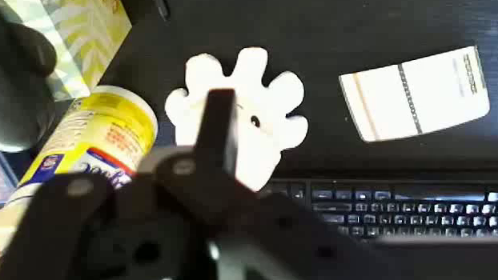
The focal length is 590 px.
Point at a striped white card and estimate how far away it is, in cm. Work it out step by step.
Pixel: (415, 94)
Opposite edges: (350, 112), (485, 81)
Apparent span = sqrt((485 - 350)**2 + (112 - 81)**2) = 139 px
Physical span ~ 15.3 cm
Depth = focal length * physical span / apparent span = 590 * 15.3 / 139 = 64.9 cm
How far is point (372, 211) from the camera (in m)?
0.726
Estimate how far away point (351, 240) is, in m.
0.088
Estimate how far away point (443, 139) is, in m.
0.696
